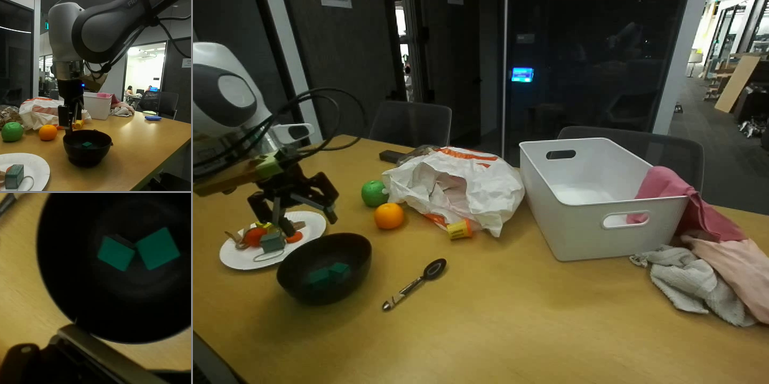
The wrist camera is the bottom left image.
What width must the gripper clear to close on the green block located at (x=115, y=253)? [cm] Just about 2.3 cm.
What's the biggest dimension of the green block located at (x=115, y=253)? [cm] I'd say 3.3 cm.
